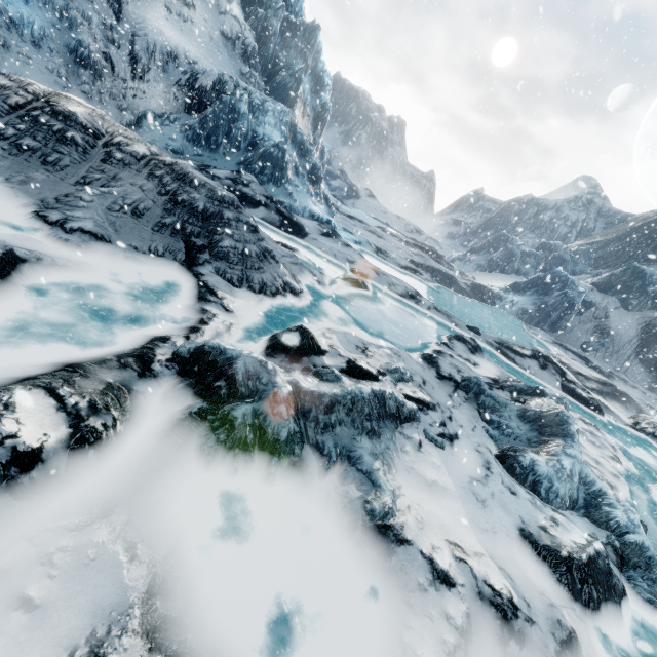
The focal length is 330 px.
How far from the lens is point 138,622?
2.23 metres

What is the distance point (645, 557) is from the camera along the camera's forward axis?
527cm

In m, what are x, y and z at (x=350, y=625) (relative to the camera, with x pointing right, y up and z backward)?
(0.21, -2.78, -3.08)

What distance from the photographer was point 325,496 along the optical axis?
3.95m

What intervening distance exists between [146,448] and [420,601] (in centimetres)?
323

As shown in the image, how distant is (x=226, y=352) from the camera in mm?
4559

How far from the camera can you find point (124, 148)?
27.8 ft

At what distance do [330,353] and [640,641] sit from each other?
6093mm

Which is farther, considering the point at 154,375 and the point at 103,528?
the point at 154,375

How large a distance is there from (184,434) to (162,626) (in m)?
1.71

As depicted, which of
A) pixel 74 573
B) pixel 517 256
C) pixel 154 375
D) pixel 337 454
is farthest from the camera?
pixel 517 256

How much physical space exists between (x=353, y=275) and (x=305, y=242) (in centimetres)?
287

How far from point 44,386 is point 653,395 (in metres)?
39.3

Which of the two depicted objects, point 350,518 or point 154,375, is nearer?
point 350,518

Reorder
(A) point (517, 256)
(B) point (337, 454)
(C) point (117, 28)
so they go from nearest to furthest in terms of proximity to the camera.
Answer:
(B) point (337, 454), (C) point (117, 28), (A) point (517, 256)

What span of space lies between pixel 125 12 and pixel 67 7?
5723 mm

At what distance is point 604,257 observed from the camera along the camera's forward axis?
47312 mm

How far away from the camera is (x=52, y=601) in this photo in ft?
7.17

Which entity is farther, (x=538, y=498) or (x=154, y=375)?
(x=538, y=498)

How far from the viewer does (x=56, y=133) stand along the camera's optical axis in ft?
25.3

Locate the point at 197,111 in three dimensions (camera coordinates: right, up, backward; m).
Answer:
(-7.68, 12.73, -19.27)

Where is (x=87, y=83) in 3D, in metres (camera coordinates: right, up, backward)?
(-11.35, 11.55, -15.49)

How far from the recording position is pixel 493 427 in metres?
7.31
